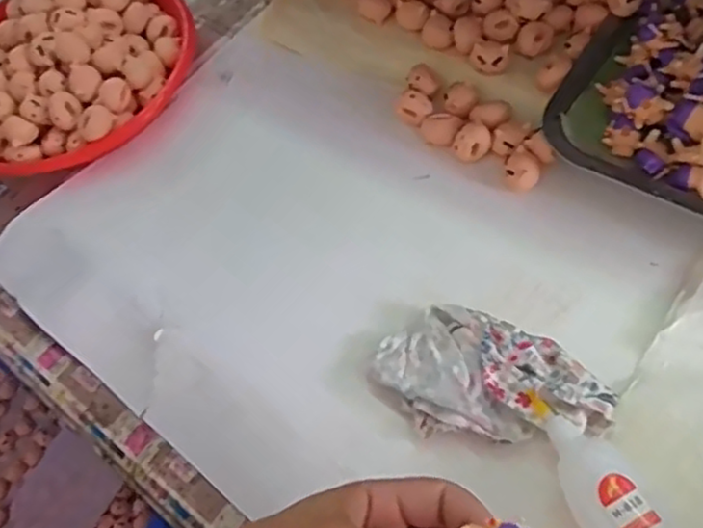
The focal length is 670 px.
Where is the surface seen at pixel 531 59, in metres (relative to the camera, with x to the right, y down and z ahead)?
(0.141, -0.160, 0.518)

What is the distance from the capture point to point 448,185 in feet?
1.615

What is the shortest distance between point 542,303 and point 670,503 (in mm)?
134

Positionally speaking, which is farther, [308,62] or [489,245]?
[308,62]

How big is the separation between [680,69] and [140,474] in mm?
443

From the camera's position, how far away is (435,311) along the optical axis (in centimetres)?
43.6

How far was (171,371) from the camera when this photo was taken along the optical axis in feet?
1.496

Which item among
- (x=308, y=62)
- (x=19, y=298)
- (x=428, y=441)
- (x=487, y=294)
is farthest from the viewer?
(x=308, y=62)

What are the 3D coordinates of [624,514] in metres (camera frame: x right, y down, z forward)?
(0.139, 0.126, 0.350)

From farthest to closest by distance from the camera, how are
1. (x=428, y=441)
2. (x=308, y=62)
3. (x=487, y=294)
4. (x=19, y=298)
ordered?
(x=308, y=62), (x=19, y=298), (x=487, y=294), (x=428, y=441)

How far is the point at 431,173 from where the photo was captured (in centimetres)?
49.8

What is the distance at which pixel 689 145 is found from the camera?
1.425ft

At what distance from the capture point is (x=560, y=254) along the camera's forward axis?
0.455 m

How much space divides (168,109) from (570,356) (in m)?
0.377

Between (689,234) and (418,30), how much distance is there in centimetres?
26.4

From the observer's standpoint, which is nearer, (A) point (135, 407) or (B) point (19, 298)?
(A) point (135, 407)

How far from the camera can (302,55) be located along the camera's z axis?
22.35 inches

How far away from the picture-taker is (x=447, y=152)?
501 millimetres

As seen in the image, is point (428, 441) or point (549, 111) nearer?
point (428, 441)

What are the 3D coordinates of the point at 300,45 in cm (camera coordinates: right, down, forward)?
(-4.4, -19.0, 57.5)

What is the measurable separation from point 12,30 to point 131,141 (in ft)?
0.511

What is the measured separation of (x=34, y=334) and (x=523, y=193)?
1.206 ft

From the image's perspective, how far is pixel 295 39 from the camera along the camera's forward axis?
0.579 metres
